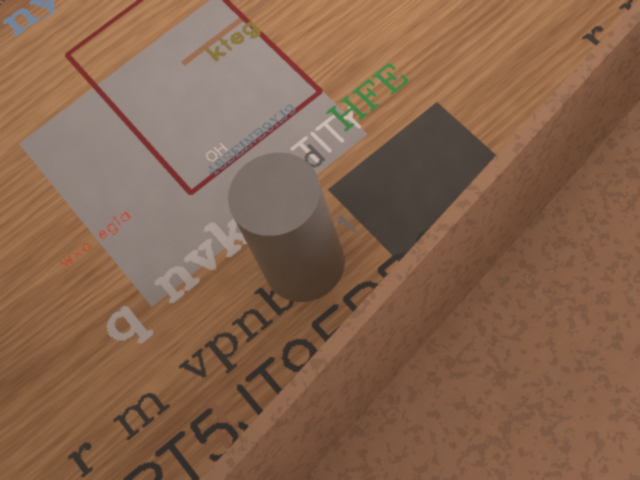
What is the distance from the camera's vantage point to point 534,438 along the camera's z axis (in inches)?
16.61

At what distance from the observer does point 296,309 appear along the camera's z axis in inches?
18.41

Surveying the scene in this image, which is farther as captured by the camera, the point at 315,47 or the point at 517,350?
the point at 315,47

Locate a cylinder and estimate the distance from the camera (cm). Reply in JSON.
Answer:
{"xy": [287, 226], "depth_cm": 41.0}

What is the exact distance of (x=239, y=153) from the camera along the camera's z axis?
19.96 inches

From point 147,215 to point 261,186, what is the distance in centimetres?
10.0

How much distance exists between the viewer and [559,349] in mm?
436

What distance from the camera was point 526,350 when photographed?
438mm

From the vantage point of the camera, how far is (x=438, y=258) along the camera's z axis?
15.60 inches

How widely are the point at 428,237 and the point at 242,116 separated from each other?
0.161 m

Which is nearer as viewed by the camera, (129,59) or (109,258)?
(109,258)

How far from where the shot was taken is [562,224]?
0.459 meters

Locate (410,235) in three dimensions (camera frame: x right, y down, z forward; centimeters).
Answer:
(4.0, -0.2, 47.4)

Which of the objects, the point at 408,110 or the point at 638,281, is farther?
the point at 408,110

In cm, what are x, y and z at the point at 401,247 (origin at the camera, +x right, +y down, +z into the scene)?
(3.6, 0.3, 47.2)

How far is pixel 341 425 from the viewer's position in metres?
0.425

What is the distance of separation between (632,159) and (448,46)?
105 mm

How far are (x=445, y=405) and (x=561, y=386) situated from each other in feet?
0.153
